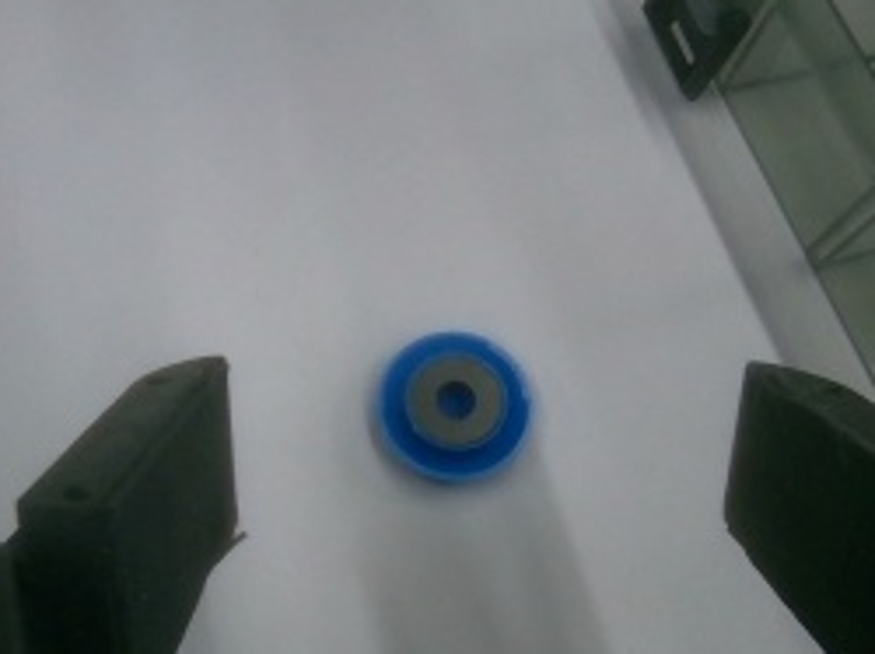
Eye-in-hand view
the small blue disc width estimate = 3 cm.
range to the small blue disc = 14 cm.
